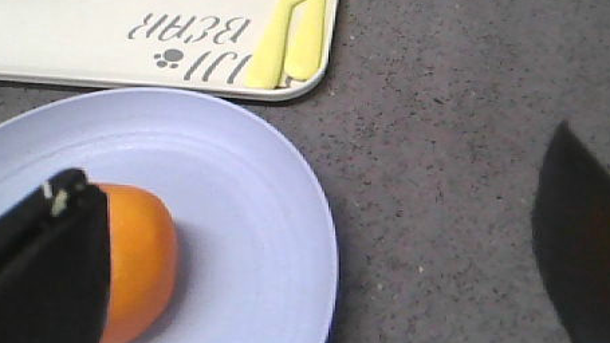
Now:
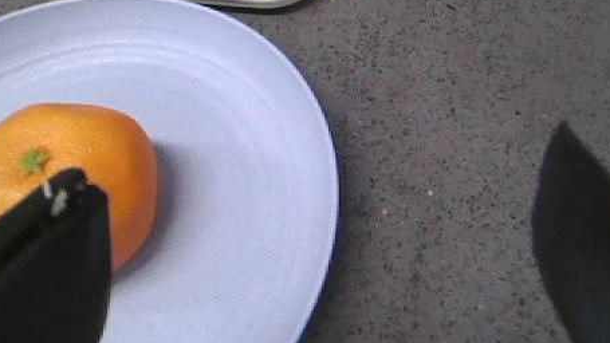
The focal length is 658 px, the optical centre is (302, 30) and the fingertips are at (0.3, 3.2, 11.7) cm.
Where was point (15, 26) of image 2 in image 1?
[48, 116]
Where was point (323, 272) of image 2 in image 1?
[324, 338]
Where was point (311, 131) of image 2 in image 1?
[313, 210]
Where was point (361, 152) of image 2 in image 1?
[358, 231]
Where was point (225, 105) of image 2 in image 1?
[237, 187]
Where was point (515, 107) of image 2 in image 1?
[496, 192]
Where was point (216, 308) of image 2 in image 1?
out of view
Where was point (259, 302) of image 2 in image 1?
out of view
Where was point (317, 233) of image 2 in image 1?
[319, 303]
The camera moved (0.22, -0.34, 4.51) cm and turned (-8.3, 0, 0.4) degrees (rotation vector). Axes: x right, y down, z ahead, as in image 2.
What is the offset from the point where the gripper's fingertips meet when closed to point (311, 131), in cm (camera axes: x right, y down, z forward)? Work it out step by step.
Same point in image 1: (313, 210)
Lens distortion: small, but there's too little parallax to triangulate reliably
Estimated depth ≈ 28.4 cm
Right of the camera = (x − centre x) × depth ÷ focal length = (311 − 302) × 28.4 ÷ 658 = 0.4 cm
Down from the camera = (y − centre y) × depth ÷ focal length = (131 − 30) × 28.4 ÷ 658 = 4.4 cm
From the fingertips = (right, down, depth) − fingertips = (0.4, 4.4, 28.4) − (0.3, 3.2, 11.7) = (0.1, 1.2, 16.7) cm
Would closing now pinch that exact spot? no
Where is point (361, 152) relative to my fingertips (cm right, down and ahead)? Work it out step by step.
Same point in image 1: (358, 231)
Lens distortion: small
Corrected for the turn = (358, 231) rotated by (8.3, 0, -0.4) degrees = (357, 130)
Disparity in y = 130 − 152 = -22 px
Pixels from centre = 130 − 30 = 100 px
Depth = (focal length × move down − pixels from centre × move ahead) ÷ disparity = (658 × (-0.34) − 100 × 4.51) ÷ (-22) = (-223.72 − 451) ÷ (-22) = -674.72 ÷ (-22) = 30.7 cm
Right of the camera = (x − centre x) × depth ÷ focal length = (361 − 302) × 30.7 ÷ 658 = 2.8 cm
Down from the camera = (y − centre y) × depth ÷ focal length = (152 − 30) × 30.7 ÷ 658 = 5.7 cm
From the fingertips = (right, down, depth) − fingertips = (2.8, 5.7, 30.7) − (0.3, 3.2, 11.7) = (2.5, 2.5, 19.0) cm
Would closing now pinch that exact spot? no
